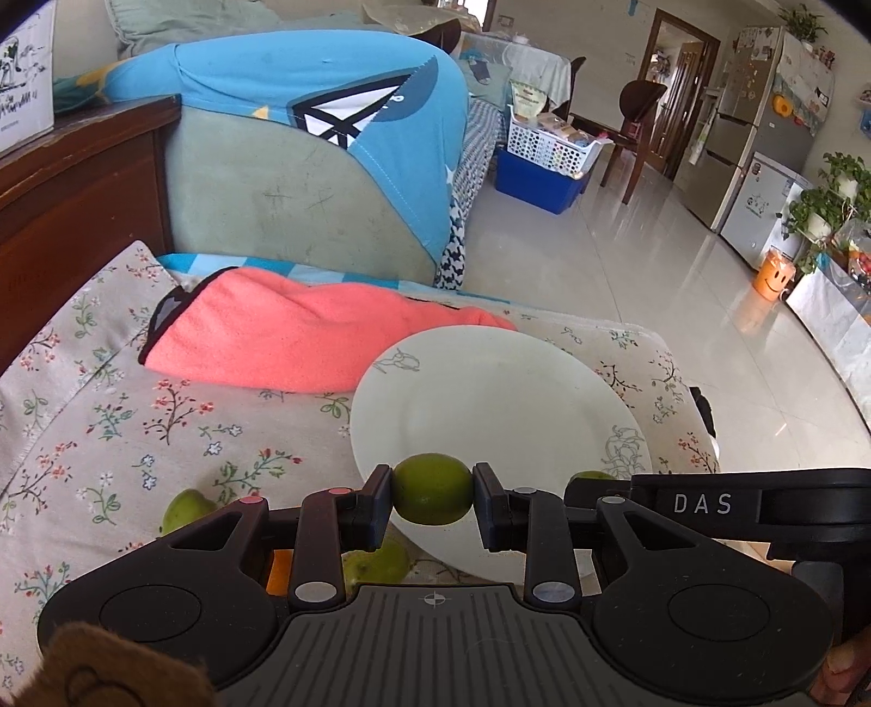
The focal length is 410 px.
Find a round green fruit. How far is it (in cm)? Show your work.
Pixel: (434, 489)
Opposite edges: (432, 453), (432, 525)
Size in the image = 525 − 453 = 72 px
Real size ≈ 2.6 cm
Distance = focal length × real size ÷ size in the image = 410 × 2.6 ÷ 72 = 14.8 cm
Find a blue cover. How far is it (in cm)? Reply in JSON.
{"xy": [294, 79], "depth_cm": 27.5}
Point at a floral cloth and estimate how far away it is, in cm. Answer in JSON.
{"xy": [101, 438], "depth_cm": 20.1}
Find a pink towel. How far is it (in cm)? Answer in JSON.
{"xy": [252, 327], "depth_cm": 27.1}
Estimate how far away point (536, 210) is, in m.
1.616
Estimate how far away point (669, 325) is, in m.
1.137
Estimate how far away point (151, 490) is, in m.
0.189
